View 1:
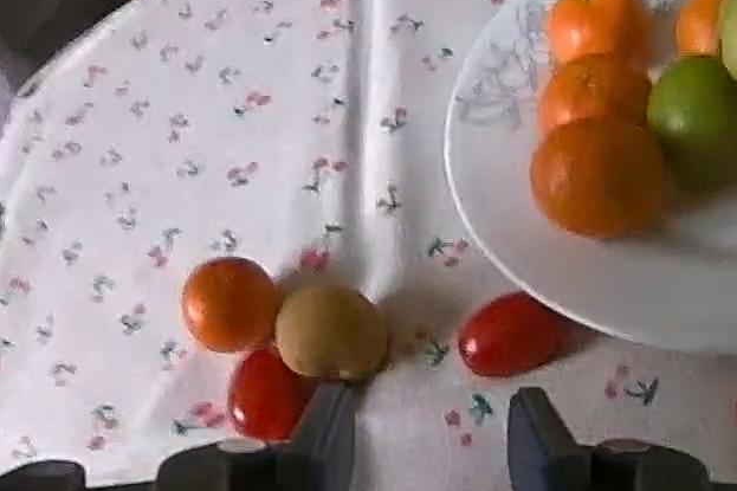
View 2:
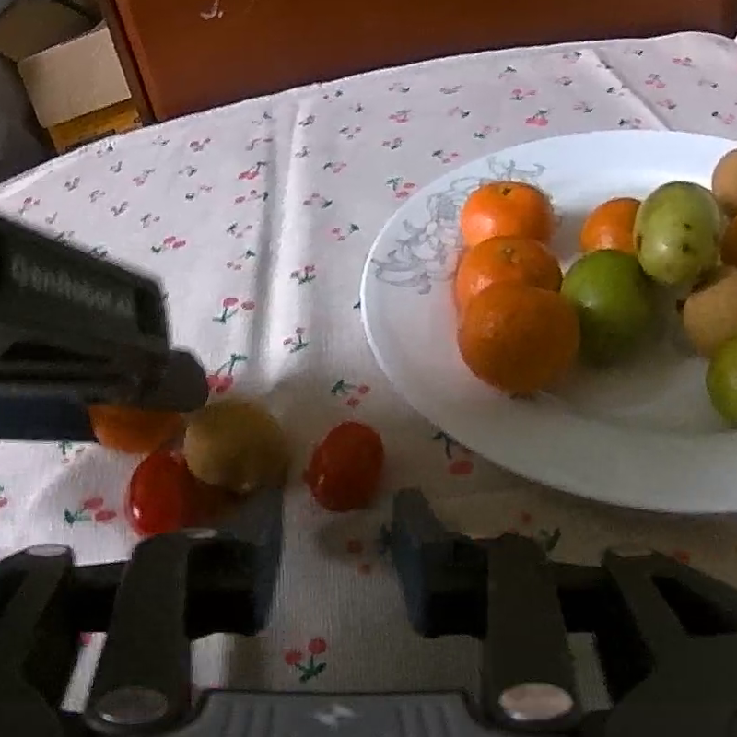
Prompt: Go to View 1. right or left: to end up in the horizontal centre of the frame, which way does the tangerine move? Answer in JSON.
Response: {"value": "left"}

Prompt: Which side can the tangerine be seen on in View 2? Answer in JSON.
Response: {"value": "right"}

